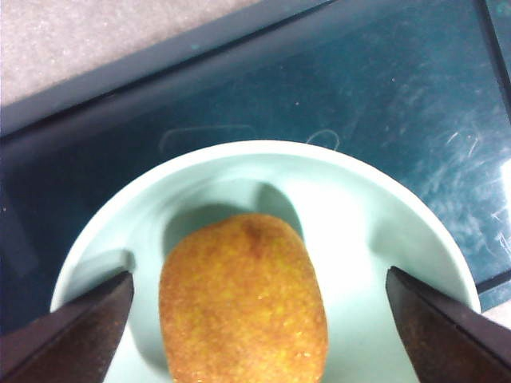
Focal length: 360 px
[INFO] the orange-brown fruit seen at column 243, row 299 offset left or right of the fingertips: Left: 6mm
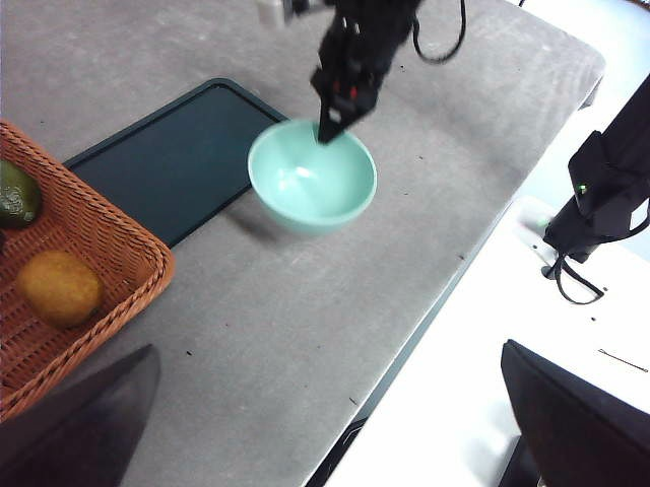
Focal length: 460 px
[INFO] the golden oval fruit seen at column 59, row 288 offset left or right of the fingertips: Left: 227mm
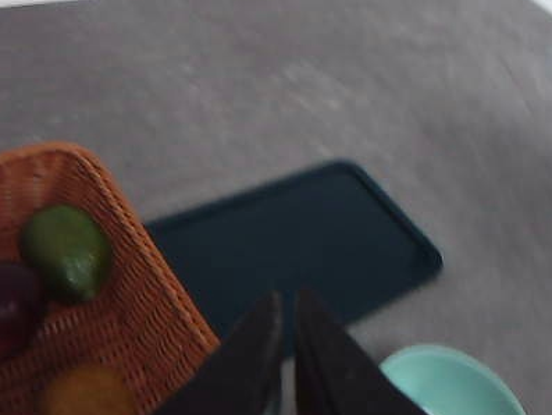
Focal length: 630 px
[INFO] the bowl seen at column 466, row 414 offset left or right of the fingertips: Right: 132mm
